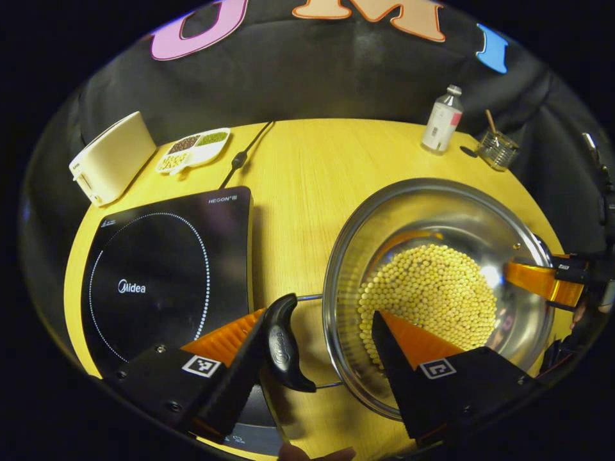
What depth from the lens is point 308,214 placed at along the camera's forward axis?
24.4 centimetres

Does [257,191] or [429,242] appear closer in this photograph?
[429,242]

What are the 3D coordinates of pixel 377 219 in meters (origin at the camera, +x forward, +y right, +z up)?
(0.166, 0.059, 0.010)

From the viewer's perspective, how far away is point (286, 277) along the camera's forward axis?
19.7 centimetres

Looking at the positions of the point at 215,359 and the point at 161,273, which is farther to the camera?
the point at 161,273

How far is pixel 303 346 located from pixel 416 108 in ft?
1.940

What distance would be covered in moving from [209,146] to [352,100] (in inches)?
12.99

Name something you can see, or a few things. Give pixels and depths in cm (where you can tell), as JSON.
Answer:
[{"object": "round yellow table", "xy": [311, 166], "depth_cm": 30.0}, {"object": "white boxy appliance", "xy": [109, 157]}, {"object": "steel pot", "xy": [426, 211], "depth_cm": 18.4}, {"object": "black induction cooktop", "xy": [164, 281], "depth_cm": 15.0}]

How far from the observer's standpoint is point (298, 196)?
0.860ft

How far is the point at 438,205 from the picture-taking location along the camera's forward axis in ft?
0.584

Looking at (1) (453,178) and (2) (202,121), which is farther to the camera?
(2) (202,121)

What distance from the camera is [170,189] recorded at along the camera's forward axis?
0.950ft

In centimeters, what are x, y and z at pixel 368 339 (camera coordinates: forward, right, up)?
(14.5, 4.9, -10.5)

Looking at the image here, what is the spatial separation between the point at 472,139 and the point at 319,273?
0.643m

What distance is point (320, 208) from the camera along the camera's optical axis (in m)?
0.250

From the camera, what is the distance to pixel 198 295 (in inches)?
5.66

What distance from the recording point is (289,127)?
0.388m

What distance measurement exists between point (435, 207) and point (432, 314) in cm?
12.5
